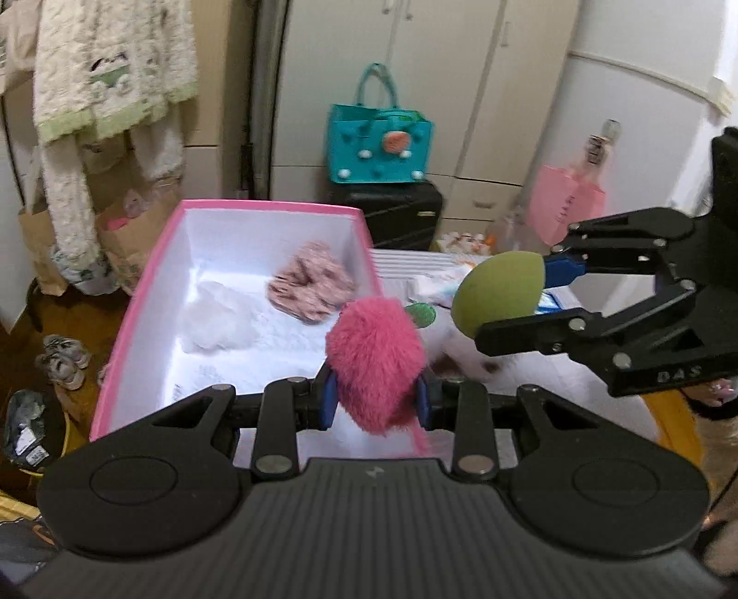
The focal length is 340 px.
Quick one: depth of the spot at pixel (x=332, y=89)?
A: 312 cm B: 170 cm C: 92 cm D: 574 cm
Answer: C: 92 cm
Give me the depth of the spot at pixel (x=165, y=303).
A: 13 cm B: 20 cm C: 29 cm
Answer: C: 29 cm
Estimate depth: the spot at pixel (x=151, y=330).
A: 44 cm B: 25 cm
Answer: B: 25 cm
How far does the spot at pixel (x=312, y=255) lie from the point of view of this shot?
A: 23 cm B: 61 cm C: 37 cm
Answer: C: 37 cm
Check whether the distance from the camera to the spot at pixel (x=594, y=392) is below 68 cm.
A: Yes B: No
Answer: A: Yes
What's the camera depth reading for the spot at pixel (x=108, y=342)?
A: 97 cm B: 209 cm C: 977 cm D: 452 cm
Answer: A: 97 cm
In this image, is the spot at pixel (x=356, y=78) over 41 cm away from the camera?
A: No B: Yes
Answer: B: Yes
